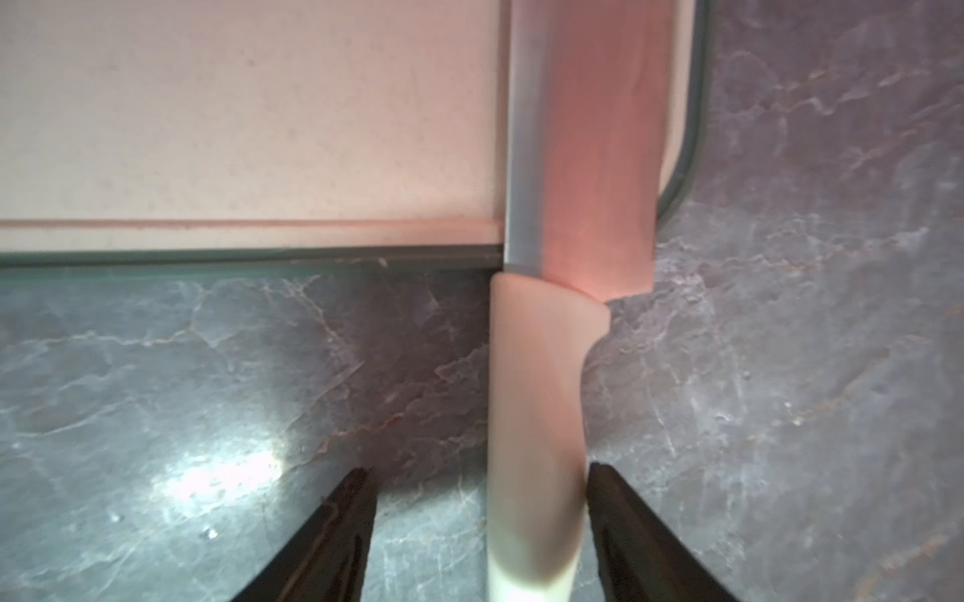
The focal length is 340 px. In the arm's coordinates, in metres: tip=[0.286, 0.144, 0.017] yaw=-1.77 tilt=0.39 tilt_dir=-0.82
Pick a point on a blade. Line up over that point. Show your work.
Blade: at (584, 191)
Going straight down, the gripper lands at: (470, 463)
Error right in the picture ≈ 0.029 m
Error up in the picture ≈ 0.076 m
Picture right, in the arm's axes = (cos(yaw), sin(yaw)) = (cos(-1.77), sin(-1.77)) = (-0.198, -0.980)
Picture up, in the arm's axes = (-sin(yaw), cos(yaw)) = (0.980, -0.198)
Move = error right × picture right + error up × picture up = 0.029 × (-0.198, -0.980) + 0.076 × (0.980, -0.198) = (0.069, -0.043) m
Goal = tip + move = (0.286, 0.144) + (0.069, -0.043) = (0.355, 0.101) m
Length of the move = √(0.069² + (-0.043)²) = 0.081 m
Lined up before the move (within 0.02 m)? 0.081 ≥ 0.02, so no
